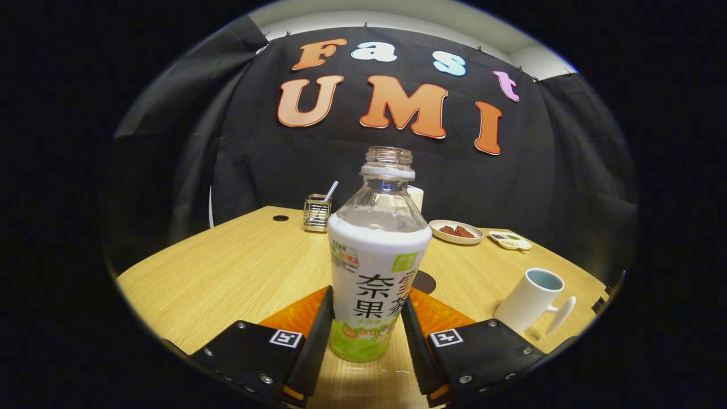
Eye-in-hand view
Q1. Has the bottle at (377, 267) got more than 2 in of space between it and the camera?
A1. yes

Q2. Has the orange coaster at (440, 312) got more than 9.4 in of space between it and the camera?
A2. no

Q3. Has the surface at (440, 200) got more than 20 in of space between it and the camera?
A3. yes

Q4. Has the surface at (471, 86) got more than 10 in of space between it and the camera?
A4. yes

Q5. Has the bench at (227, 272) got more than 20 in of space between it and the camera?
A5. no

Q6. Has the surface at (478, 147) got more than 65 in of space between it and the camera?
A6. no

